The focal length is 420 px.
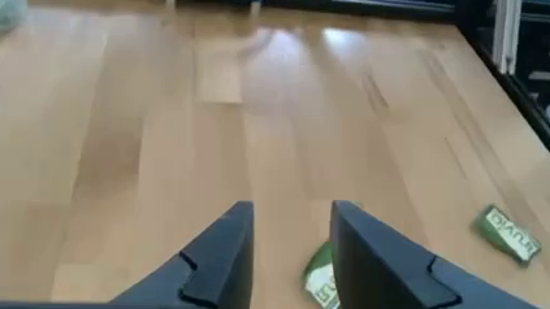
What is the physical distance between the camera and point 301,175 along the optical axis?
37.2cm

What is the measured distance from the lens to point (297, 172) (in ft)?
1.228

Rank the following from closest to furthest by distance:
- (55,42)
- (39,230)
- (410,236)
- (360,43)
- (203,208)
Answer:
1. (39,230)
2. (203,208)
3. (410,236)
4. (55,42)
5. (360,43)

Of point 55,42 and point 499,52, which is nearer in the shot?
point 55,42

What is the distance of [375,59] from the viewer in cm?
52.3

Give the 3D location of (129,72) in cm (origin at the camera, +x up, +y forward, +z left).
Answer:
(8.4, 41.4, 14.8)

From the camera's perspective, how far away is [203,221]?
320 mm

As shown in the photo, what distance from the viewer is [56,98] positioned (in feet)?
1.215

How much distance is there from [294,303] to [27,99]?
289mm

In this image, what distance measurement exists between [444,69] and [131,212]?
1.376 feet

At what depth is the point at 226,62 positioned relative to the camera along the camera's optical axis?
45.6 cm

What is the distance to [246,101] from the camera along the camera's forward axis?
42.1 cm

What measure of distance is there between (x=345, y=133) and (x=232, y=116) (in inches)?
4.44

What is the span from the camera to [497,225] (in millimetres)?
374

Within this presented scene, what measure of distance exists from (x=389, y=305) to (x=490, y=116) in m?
0.484

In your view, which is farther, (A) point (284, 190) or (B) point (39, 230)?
(A) point (284, 190)

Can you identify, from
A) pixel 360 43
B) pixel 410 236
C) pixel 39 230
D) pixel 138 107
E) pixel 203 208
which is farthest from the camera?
pixel 360 43

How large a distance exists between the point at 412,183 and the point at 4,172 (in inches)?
13.60

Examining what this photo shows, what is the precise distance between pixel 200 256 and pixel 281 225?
26.5cm

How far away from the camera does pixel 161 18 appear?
0.485m

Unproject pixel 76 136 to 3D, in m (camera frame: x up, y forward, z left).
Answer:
(0.015, 0.346, 0.170)

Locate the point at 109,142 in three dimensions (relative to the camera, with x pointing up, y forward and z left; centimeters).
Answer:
(1.1, 35.1, 14.2)

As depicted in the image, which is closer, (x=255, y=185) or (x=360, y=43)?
(x=255, y=185)
